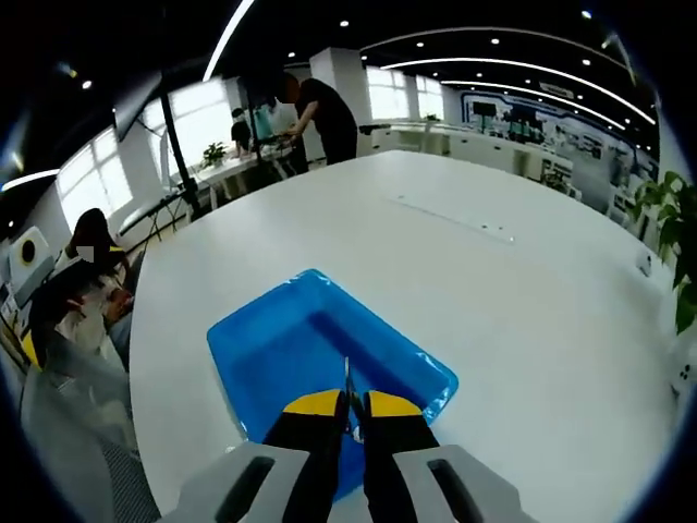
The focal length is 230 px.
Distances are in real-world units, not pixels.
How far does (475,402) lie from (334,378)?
121mm

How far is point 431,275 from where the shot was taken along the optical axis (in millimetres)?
275

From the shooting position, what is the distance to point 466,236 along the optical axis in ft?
1.099

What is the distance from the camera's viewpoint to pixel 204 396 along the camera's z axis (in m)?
0.173

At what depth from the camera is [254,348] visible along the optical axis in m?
0.204

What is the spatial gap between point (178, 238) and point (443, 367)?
2.324 ft

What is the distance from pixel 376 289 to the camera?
0.267 m

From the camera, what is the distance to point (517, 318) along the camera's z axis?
202 mm

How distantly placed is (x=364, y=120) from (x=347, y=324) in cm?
444.5

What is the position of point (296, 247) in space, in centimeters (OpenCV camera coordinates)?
(-8.8, -5.2, 36.1)

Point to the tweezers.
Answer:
(347, 380)

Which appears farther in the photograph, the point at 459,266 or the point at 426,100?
the point at 426,100

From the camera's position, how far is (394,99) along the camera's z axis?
13.694 feet

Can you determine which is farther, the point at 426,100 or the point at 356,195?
the point at 426,100

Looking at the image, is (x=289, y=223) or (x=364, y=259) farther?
(x=289, y=223)

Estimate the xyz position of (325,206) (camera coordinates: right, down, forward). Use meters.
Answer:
(-0.058, -0.162, 0.486)

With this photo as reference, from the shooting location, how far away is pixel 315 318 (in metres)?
0.232

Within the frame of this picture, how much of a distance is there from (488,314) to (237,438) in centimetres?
27.2
